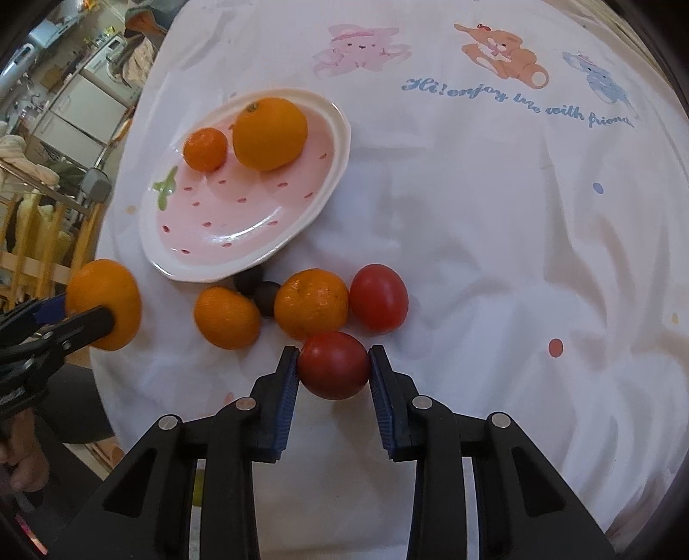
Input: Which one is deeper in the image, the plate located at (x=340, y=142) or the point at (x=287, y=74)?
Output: Ranking the point at (x=287, y=74) and the plate located at (x=340, y=142) by depth, the farther comes out as the point at (x=287, y=74).
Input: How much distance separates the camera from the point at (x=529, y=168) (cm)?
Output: Measured from the camera, the point at (x=529, y=168) is 13.8 cm away.
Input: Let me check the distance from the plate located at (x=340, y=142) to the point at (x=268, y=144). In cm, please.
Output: Going straight from the plate located at (x=340, y=142) to the point at (x=268, y=144) covers 5.2 cm.
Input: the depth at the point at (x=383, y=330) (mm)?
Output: The estimated depth of the point at (x=383, y=330) from the camera is 137 mm.
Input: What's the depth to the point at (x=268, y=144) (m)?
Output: Relative to the camera, the point at (x=268, y=144) sits at a depth of 0.167 m.
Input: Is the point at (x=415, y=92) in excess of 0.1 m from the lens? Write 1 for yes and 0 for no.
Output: 1
